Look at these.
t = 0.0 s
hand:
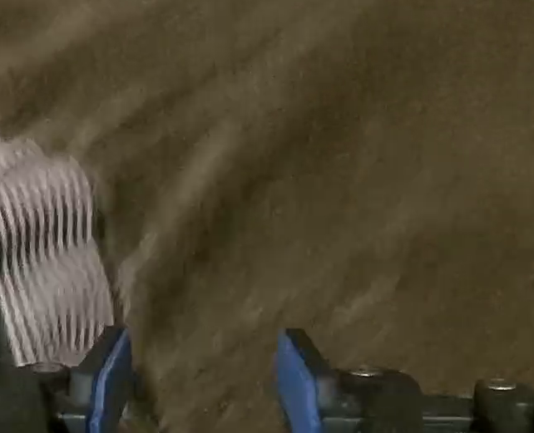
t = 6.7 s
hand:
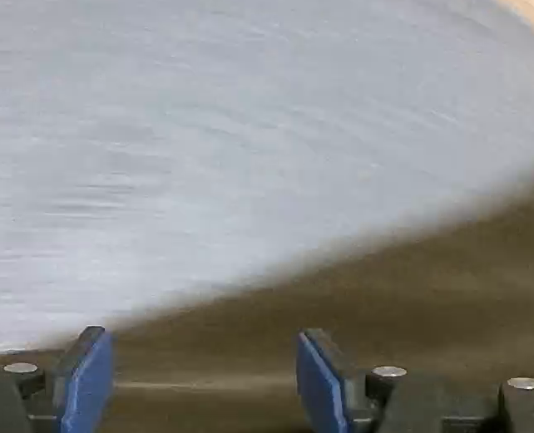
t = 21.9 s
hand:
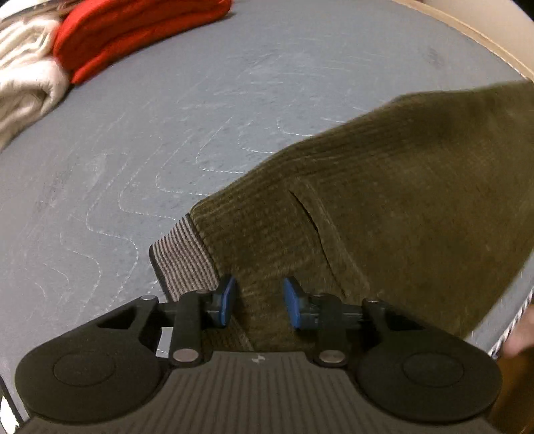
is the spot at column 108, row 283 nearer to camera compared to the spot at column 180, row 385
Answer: no
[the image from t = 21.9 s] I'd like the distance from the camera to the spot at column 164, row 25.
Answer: approximately 53.2 cm
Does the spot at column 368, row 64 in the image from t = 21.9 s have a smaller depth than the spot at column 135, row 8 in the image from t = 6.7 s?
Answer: yes
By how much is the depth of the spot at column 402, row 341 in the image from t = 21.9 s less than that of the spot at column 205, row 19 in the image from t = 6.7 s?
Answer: 53.1 cm
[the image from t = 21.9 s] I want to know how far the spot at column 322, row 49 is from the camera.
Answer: approximately 40.7 cm
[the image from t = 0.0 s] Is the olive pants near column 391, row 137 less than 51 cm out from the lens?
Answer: yes
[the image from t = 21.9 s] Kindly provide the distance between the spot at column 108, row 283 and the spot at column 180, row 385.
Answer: approximately 22.5 cm
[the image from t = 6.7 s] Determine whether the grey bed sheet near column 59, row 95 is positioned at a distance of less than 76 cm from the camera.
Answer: yes
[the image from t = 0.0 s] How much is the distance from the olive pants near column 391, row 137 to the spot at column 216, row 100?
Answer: approximately 6.9 cm
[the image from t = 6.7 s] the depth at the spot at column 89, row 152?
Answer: approximately 39.5 cm
